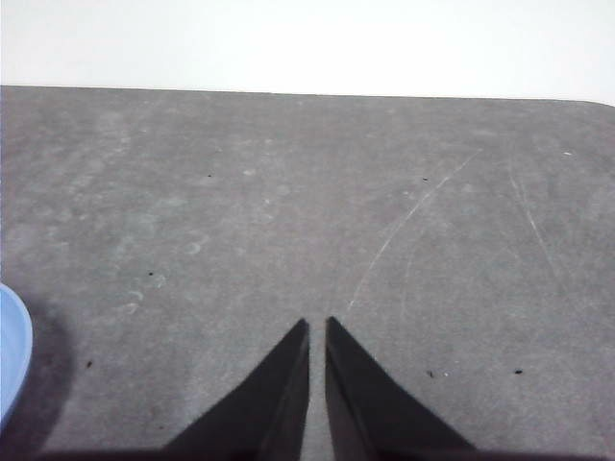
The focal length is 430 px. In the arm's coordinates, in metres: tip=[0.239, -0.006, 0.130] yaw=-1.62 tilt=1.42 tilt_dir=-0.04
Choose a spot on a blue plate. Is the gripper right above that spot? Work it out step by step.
Blue plate: at (15, 326)
Going straight down, the gripper lands: below the image
Gap right in the image ~ -0.170 m
Gap up in the image ~ 0.091 m
Image right, in the arm's axes = (cos(yaw), sin(yaw)) = (cos(-1.62), sin(-1.62)) = (-0.049, -0.999)
Image up, in the arm's axes = (-sin(yaw), cos(yaw)) = (0.999, -0.049)
Move = gap right * image right + gap up * image up = -0.170 * (-0.049, -0.999) + 0.091 * (0.999, -0.049) = (0.099, 0.165) m
Target = tip + move = (0.239, -0.006) + (0.099, 0.165) = (0.338, 0.159) m
Length of the move = sqrt(0.099**2 + 0.165**2) = 0.192 m
Lined up (within 0.02 m)? 0.192 >= 0.02, so no
